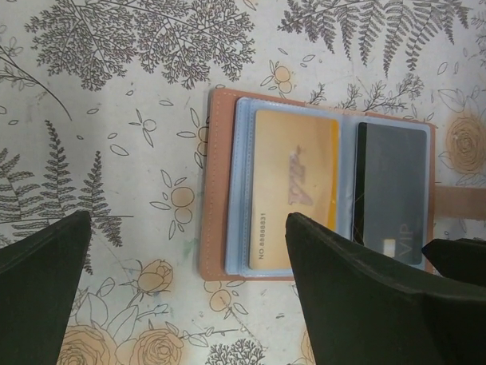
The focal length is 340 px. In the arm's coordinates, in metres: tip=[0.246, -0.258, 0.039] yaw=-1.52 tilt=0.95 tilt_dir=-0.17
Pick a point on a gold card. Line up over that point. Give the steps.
Gold card: pixel (297, 137)
Where the gripper would land: (170, 214)
Offset right in the image ≈ 0.069 m
Offset up in the image ≈ 0.043 m
Image right, in the arm's axes = (cos(yaw), sin(yaw)) = (cos(-1.52), sin(-1.52)) = (0.051, -0.999)
Image up, in the arm's axes = (-sin(yaw), cos(yaw)) = (0.999, 0.051)
Move = offset right × image right + offset up × image up = 0.069 × (0.051, -0.999) + 0.043 × (0.999, 0.051) = (0.046, -0.067) m
Target = tip + move = (0.246, -0.258) + (0.046, -0.067) = (0.292, -0.325) m
Length of the move = √(0.046² + (-0.067)²) = 0.081 m
Lined up before the move (within 0.02 m)? 0.081 ≥ 0.02, so no
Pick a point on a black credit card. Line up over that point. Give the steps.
Black credit card: pixel (390, 188)
Where the gripper would land: (170, 214)
Offset right in the image ≈ 0.136 m
Offset up in the image ≈ 0.014 m
Image right, in the arm's axes = (cos(yaw), sin(yaw)) = (cos(-1.52), sin(-1.52)) = (0.051, -0.999)
Image up, in the arm's axes = (-sin(yaw), cos(yaw)) = (0.999, 0.051)
Move = offset right × image right + offset up × image up = 0.136 × (0.051, -0.999) + 0.014 × (0.999, 0.051) = (0.021, -0.135) m
Target = tip + move = (0.246, -0.258) + (0.021, -0.135) = (0.267, -0.393) m
Length of the move = √(0.021² + (-0.135)²) = 0.137 m
Lined up before the move (within 0.02 m)? 0.137 ≥ 0.02, so no
